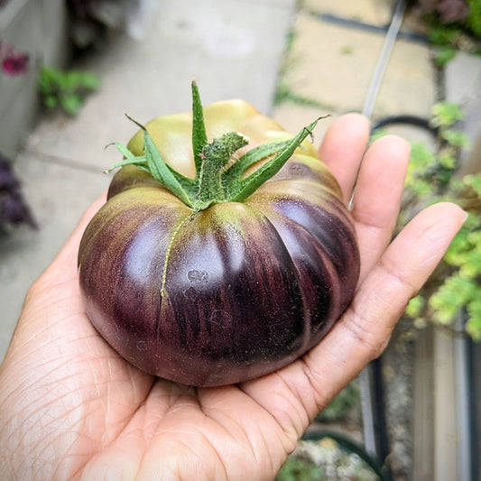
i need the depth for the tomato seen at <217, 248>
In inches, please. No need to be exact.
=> I'd estimate 10 in.
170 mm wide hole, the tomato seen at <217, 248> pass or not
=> Yep
